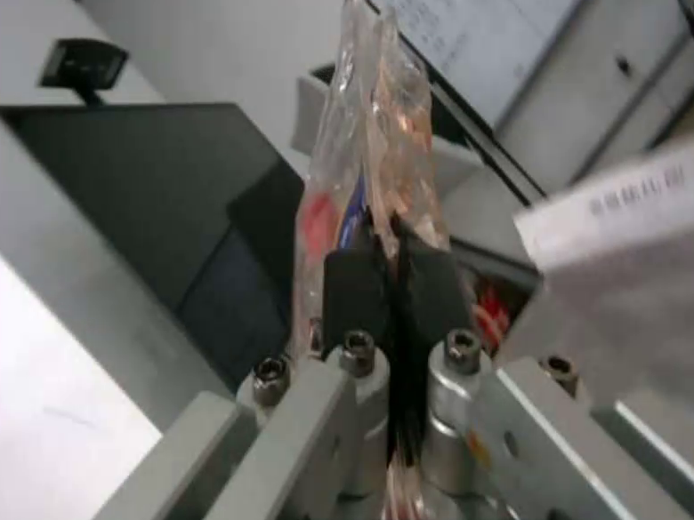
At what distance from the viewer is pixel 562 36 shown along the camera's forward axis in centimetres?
241.0

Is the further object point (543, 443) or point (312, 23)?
point (312, 23)

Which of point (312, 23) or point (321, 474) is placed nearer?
point (321, 474)

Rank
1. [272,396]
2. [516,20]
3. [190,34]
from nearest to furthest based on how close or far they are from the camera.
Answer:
[272,396] → [516,20] → [190,34]

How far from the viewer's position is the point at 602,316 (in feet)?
0.910

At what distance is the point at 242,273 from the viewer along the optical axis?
964mm

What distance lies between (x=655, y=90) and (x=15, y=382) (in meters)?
2.968

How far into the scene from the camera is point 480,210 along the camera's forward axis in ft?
8.926

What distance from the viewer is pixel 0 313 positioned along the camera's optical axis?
0.857 metres

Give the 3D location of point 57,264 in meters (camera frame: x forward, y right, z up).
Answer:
(0.909, -0.613, -0.007)

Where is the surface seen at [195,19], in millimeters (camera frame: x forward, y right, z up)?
(2723, -971, 1157)

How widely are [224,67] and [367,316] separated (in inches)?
114.88

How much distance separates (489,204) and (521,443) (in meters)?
2.777

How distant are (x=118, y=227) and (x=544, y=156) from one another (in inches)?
96.62

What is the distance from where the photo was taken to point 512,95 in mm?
2349

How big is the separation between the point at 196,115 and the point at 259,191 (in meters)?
0.253

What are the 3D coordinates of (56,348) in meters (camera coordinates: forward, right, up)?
(0.848, -0.571, -0.130)

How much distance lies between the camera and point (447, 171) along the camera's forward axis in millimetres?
1593

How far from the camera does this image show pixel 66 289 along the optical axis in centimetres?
89.1

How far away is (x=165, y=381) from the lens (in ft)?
3.036

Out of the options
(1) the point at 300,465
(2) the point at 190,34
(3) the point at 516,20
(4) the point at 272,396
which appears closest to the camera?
(1) the point at 300,465

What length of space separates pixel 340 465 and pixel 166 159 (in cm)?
103.7

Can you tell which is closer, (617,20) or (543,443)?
(543,443)
